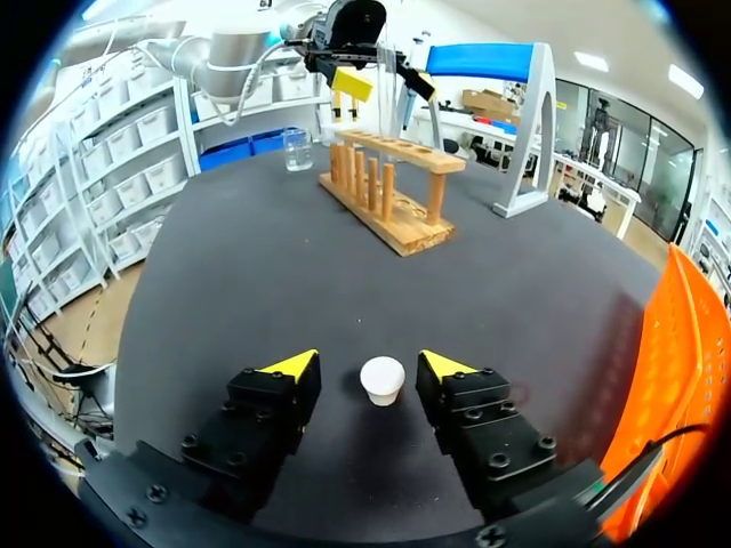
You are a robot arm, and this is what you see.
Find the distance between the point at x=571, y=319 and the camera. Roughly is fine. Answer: 6 inches.
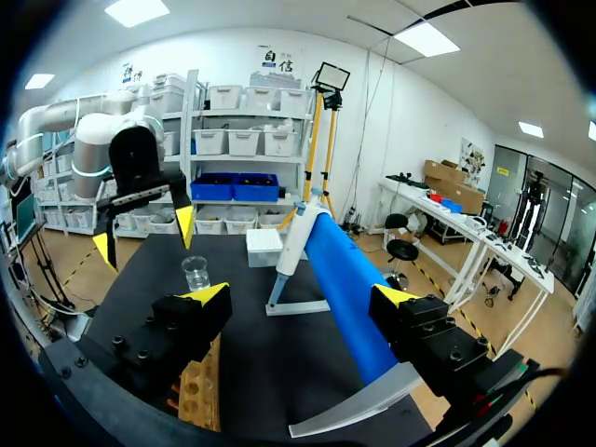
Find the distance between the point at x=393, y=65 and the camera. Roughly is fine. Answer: 80 inches.
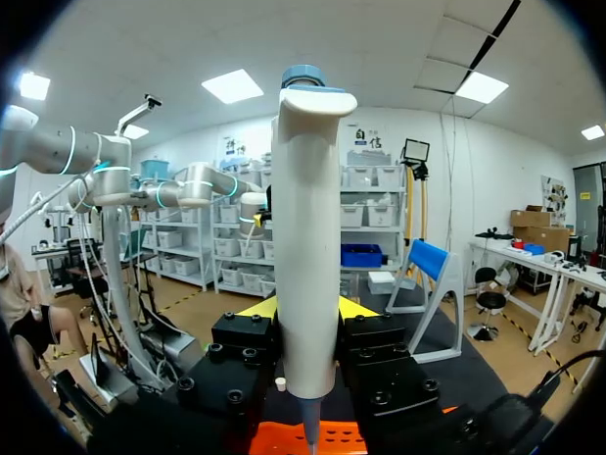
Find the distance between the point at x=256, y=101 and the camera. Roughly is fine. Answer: 96 inches.
